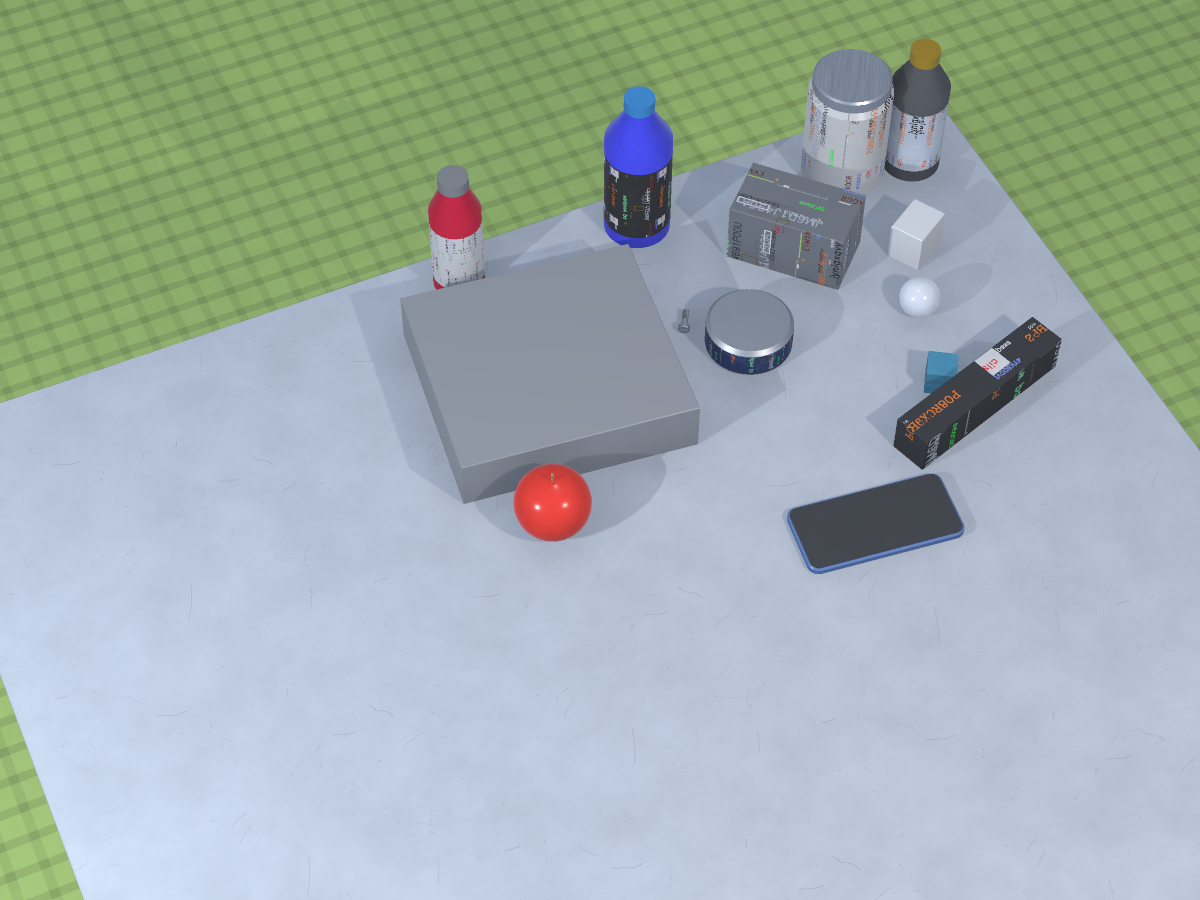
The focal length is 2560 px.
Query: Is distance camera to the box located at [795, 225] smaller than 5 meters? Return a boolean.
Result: true
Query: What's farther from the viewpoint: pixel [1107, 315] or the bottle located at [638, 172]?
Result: pixel [1107, 315]
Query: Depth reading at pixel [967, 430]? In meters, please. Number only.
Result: 2.41
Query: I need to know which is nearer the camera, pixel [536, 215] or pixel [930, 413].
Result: pixel [930, 413]
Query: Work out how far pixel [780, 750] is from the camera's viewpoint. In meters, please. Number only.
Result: 2.21
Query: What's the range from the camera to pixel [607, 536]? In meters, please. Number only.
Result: 2.34
